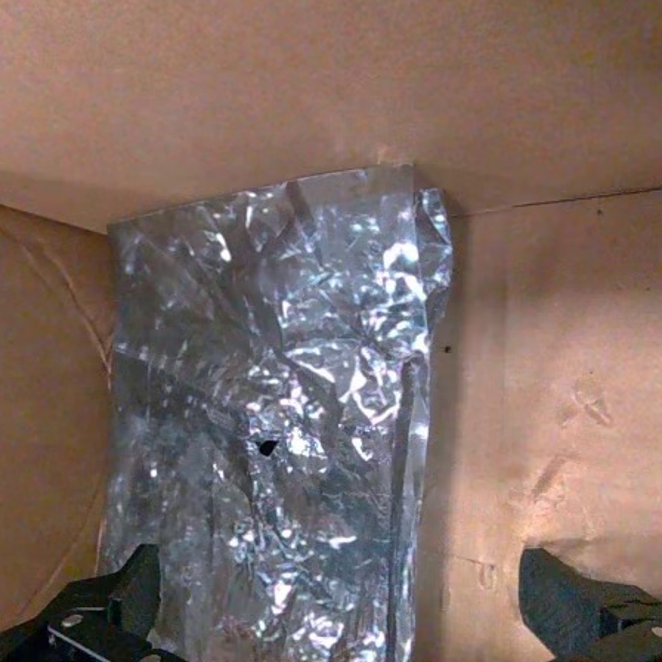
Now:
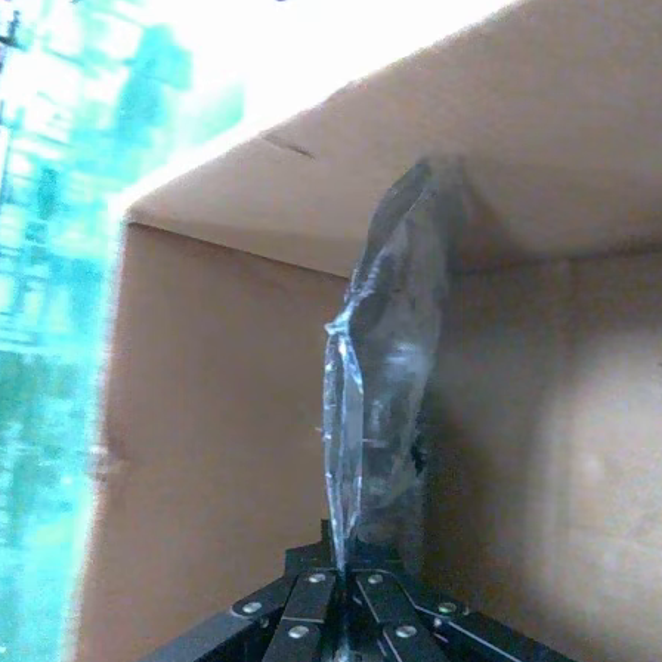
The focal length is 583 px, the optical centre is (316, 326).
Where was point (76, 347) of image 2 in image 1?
out of view
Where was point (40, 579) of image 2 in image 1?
out of view
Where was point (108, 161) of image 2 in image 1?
out of view
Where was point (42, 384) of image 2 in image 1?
out of view
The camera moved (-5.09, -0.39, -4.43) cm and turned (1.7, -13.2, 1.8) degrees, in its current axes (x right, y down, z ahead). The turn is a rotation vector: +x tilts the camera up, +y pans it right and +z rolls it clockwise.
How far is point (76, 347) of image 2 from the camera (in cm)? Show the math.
Same point in image 1: out of view, so can't triangulate
Depth ≈ 325.2 cm
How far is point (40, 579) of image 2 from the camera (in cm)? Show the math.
Same point in image 1: out of view, so can't triangulate
Depth ≈ 306.6 cm
